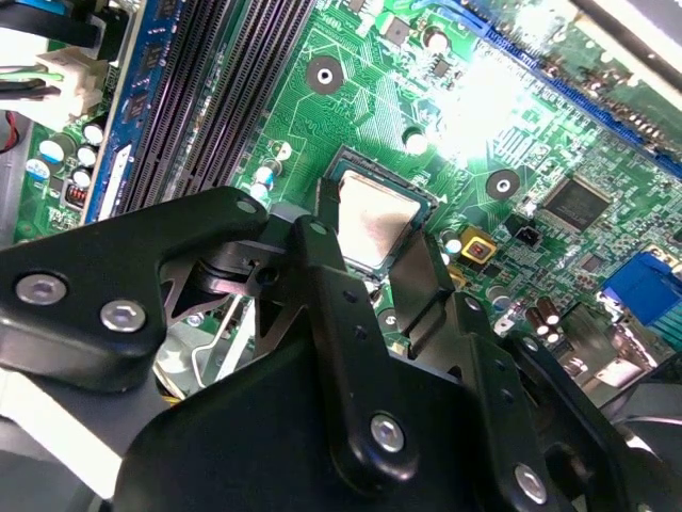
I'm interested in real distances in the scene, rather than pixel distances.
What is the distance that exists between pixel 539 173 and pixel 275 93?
3.84 inches

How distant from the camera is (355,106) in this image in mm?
141

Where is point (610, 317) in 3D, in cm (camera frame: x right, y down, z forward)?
(11.9, 2.8, 18.4)

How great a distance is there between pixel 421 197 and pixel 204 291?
0.276 feet

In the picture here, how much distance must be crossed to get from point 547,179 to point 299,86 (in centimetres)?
9.4

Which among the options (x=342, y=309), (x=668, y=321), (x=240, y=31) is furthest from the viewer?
(x=668, y=321)

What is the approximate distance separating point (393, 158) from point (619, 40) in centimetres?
8.6

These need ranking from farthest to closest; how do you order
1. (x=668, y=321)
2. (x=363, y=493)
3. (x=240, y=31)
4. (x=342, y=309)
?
1. (x=668, y=321)
2. (x=240, y=31)
3. (x=342, y=309)
4. (x=363, y=493)

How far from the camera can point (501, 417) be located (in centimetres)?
8.0

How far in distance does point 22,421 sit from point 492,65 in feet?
0.481

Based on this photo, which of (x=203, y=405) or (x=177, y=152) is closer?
(x=203, y=405)

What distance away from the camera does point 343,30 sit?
129mm

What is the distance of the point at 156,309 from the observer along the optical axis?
0.069 m

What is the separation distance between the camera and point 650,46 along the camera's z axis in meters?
0.068

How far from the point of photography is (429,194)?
0.513ft

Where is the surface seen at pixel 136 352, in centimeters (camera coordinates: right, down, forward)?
(-3.0, 1.5, 6.2)

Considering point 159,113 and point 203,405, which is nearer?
point 203,405

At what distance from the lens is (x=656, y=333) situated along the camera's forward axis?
0.158 m

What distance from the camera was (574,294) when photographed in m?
0.181

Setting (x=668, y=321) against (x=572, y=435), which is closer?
(x=572, y=435)

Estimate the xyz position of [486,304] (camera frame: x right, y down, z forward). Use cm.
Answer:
(6.4, 2.2, 18.4)

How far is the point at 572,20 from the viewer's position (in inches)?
2.51
